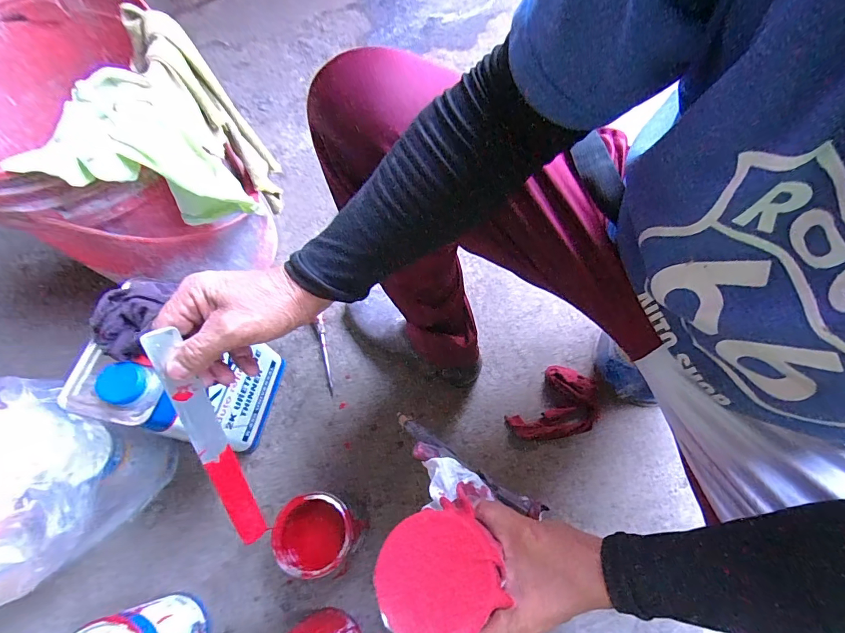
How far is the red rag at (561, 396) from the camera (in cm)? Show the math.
Edge pixels: (504, 419), (597, 419)
Physical size ≈ 15.3 cm
Size in the image = 597 − 504 = 93 px
Focal length ≈ 410 px
Depth = focal length × physical size ÷ size in the image = 410 × 15.3 ÷ 93 = 67.5 cm
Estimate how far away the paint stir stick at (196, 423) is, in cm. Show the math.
Edge pixels: (156, 330), (255, 542)
Physical size ≈ 20.5 cm
Size in the image = √((255 − 156)² + (542 − 330)²) = 234 px
Depth = focal length × physical size ÷ size in the image = 410 × 20.5 ÷ 234 = 35.9 cm
